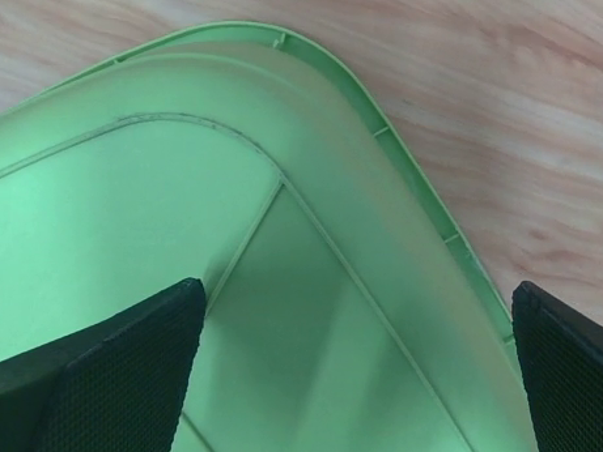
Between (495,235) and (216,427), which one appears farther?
(495,235)

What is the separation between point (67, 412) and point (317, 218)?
77 millimetres

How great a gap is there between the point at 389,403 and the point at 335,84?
12.4 centimetres

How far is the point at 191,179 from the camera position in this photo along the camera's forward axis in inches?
5.91

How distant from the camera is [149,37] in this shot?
22.5cm

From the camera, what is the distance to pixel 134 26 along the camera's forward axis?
225 millimetres

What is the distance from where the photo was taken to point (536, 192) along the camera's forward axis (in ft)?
0.723

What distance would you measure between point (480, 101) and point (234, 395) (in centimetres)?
14.3

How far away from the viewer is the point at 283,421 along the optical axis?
0.163m

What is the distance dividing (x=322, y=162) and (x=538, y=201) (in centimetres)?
11.9

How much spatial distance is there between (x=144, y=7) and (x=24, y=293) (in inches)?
4.63

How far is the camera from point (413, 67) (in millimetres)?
217

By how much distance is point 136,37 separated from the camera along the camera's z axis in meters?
0.226

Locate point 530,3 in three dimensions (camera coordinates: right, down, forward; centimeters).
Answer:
(9.0, -8.8, 20.9)

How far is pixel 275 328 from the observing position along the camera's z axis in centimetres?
15.8

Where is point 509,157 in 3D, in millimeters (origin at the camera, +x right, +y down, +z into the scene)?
(85, -28, 219)

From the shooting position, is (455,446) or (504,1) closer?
(455,446)

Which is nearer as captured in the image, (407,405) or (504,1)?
(407,405)

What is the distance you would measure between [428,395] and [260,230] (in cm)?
6.7

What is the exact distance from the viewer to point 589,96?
21.2 centimetres

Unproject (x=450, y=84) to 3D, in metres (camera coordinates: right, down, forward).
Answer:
(0.060, -0.056, 0.217)
